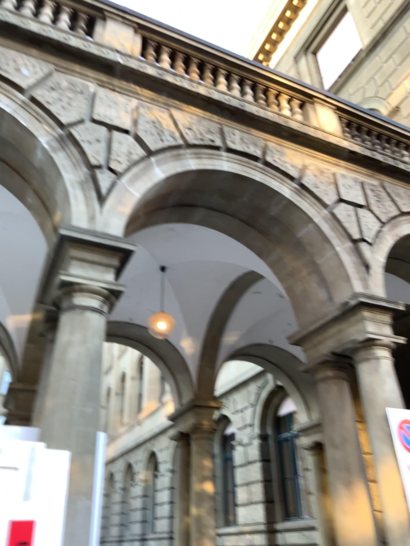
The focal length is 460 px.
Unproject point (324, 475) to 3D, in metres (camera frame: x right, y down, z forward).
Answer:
(1.28, 2.21, 4.88)

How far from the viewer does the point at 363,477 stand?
428 centimetres

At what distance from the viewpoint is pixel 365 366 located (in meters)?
4.52

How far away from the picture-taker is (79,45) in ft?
14.8

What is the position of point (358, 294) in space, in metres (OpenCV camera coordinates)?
(1.65, 0.29, 4.91)

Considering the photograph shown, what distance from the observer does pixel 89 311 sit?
11.2 feet

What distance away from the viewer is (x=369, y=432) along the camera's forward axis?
4.28 metres

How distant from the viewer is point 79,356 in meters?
3.21

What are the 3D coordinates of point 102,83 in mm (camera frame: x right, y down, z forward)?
(-1042, -1893, 4711)

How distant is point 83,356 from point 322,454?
308 centimetres

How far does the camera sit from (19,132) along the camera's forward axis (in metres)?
4.17

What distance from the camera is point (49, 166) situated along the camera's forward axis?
4.12 m

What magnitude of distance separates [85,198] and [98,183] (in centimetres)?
22

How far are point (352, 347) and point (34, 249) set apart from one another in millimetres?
3342

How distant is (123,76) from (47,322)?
2.68m

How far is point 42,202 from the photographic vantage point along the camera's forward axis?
15.0ft
